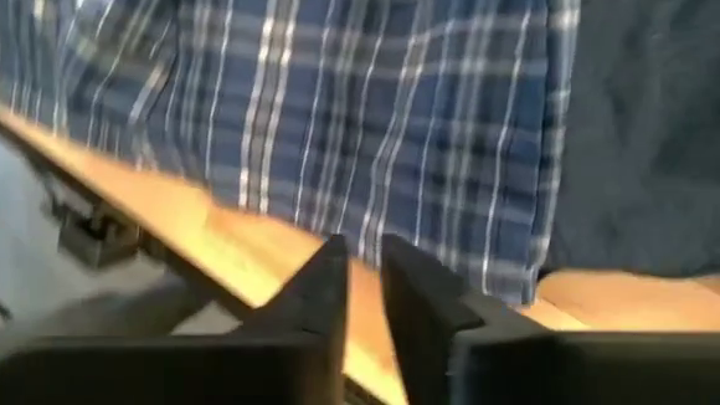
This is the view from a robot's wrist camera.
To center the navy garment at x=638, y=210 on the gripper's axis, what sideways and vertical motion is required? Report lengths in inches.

Right by 5.4 inches, then down by 0.9 inches.

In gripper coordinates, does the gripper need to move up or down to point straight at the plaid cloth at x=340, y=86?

Up.

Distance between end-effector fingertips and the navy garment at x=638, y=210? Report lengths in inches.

6.2 inches.

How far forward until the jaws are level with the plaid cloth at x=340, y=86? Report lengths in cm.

16.5 centimeters.

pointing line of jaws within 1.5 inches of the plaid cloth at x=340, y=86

Yes.

